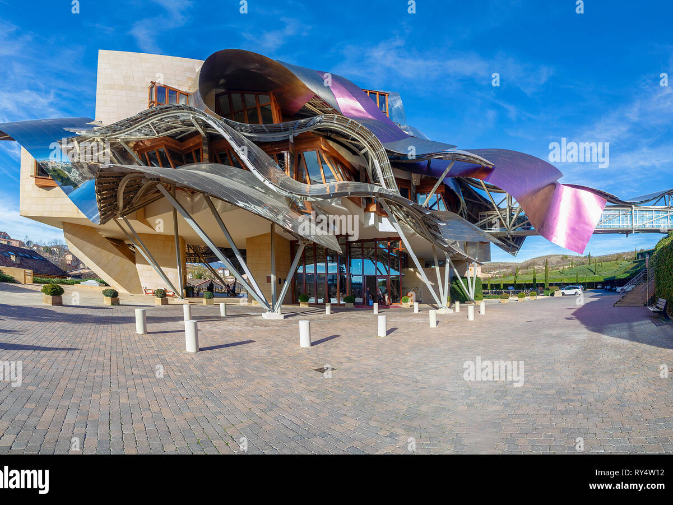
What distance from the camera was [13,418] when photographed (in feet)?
13.5

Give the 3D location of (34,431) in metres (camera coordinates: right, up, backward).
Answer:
(-3.57, -2.12, -3.85)

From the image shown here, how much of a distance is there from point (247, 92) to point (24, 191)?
19.9 meters

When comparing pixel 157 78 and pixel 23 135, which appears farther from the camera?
pixel 157 78

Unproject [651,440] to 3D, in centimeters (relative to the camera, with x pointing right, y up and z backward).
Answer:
(363, -217, -393)

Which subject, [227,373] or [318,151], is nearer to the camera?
[227,373]

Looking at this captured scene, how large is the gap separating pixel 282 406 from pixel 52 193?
1241 inches

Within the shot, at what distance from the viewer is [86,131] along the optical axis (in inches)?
860

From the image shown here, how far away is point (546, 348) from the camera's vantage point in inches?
374

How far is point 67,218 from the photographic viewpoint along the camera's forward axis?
26.8 metres

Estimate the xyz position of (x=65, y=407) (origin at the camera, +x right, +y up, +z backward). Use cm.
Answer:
(-384, -220, -462)

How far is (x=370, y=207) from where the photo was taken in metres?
23.3

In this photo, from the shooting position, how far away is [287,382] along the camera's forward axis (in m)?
6.32

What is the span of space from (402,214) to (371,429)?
17.1 metres

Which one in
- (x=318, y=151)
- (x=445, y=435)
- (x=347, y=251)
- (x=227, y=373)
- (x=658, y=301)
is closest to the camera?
(x=445, y=435)

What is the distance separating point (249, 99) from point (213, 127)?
724cm

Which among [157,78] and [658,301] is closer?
[658,301]

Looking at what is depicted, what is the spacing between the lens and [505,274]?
80973 millimetres

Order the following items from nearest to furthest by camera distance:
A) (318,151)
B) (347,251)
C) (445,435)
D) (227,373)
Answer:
(445,435), (227,373), (318,151), (347,251)

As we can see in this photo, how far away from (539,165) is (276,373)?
2537 cm

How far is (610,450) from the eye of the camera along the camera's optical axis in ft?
12.4

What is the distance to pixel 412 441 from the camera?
3.99 meters

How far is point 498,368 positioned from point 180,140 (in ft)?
83.1
